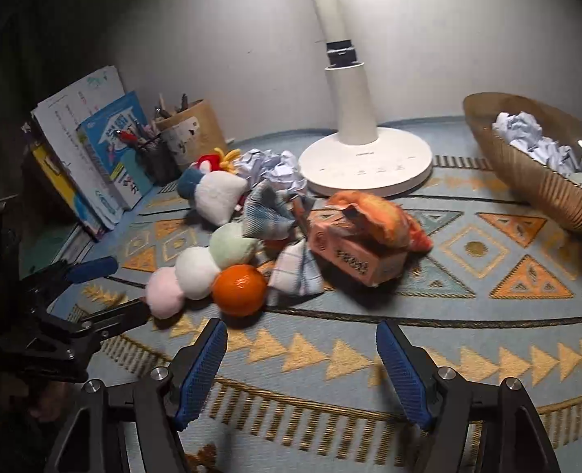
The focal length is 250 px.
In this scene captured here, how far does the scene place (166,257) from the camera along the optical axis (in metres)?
0.268

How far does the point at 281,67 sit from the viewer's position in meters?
0.316

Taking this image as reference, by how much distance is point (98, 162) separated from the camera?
13.84 inches

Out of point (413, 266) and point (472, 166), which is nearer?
point (413, 266)

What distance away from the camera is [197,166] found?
28.8cm

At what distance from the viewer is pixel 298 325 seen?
162 millimetres

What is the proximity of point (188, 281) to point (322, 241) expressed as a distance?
110 mm

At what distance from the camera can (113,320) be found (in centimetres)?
12.5

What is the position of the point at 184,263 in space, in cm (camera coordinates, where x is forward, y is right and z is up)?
(19.8, -9.0, -2.1)

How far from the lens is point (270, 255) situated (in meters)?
0.218

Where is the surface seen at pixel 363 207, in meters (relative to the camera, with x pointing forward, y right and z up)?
(0.134, 0.039, 0.016)

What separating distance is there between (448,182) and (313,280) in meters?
0.178

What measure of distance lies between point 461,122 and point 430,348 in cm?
32.3

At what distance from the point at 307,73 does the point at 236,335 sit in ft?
1.143

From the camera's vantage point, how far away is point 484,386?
0.055m

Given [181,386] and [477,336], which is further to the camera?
[477,336]

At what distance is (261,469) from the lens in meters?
0.095

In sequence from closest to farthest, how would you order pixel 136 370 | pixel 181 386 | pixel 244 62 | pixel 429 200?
pixel 181 386, pixel 136 370, pixel 429 200, pixel 244 62

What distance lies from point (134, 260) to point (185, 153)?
0.609 ft

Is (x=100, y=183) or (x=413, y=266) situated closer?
(x=413, y=266)

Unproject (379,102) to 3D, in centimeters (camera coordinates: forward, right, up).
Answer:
(31.1, 12.4, 19.6)

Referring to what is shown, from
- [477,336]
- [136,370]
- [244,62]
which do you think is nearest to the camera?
[477,336]

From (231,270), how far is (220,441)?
0.118m
